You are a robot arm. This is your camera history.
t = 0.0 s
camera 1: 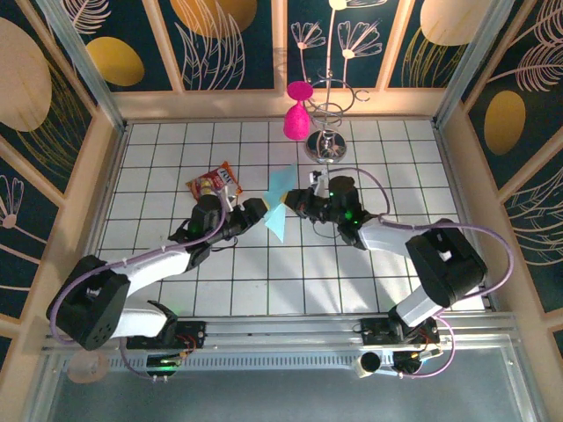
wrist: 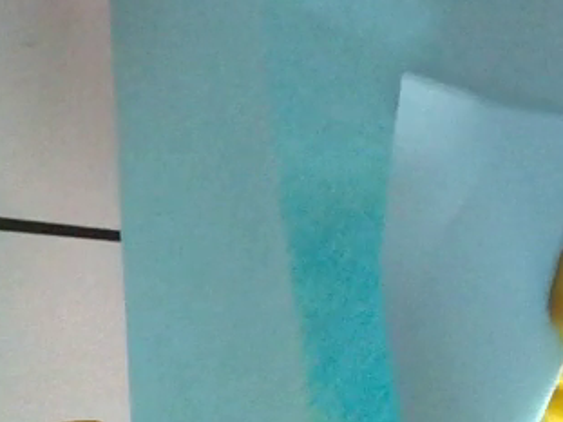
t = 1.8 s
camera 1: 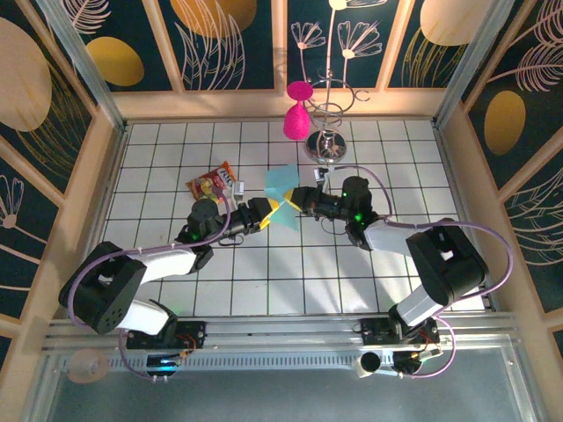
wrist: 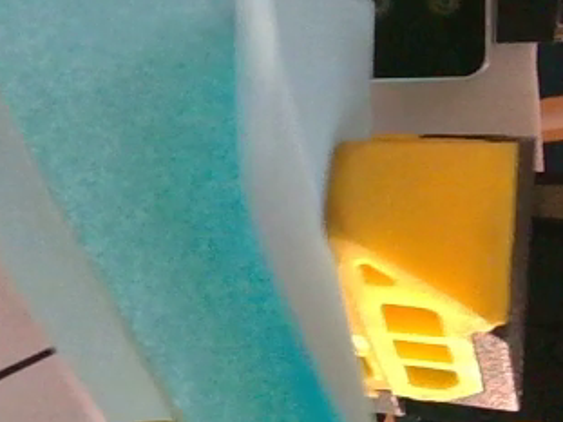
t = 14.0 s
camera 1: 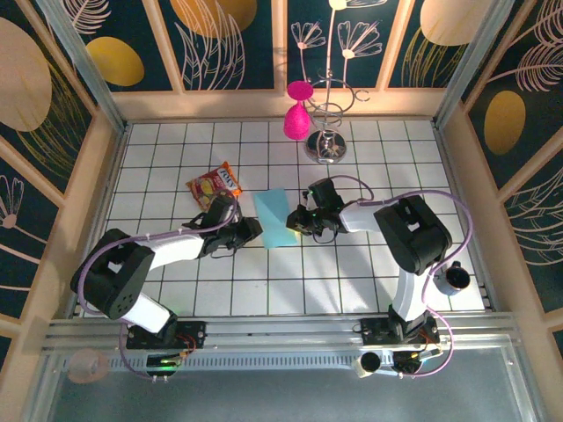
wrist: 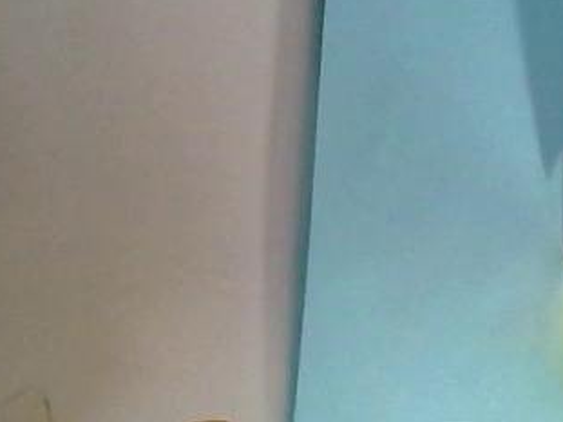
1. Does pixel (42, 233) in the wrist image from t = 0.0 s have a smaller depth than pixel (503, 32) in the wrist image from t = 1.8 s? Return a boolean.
false
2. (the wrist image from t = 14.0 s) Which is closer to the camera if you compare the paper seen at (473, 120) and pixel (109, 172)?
pixel (109, 172)
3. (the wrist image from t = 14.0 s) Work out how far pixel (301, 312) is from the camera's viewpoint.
12.1 centimetres
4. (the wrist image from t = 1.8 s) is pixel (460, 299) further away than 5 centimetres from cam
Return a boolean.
true
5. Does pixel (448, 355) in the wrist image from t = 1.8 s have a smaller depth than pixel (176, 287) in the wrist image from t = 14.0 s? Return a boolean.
false
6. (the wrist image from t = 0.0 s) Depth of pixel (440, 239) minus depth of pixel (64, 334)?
-11.4 centimetres
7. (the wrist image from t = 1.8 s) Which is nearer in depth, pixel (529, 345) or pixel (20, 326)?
pixel (529, 345)
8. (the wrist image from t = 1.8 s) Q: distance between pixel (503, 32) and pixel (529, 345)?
8.4 centimetres
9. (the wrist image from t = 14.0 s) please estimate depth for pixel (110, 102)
9.4 centimetres
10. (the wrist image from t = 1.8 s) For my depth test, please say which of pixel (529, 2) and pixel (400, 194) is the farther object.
pixel (529, 2)
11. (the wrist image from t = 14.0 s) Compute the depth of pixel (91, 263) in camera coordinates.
9.7 centimetres
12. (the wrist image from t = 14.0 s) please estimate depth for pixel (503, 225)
14.9 centimetres
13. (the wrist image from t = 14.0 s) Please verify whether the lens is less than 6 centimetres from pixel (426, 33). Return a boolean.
false
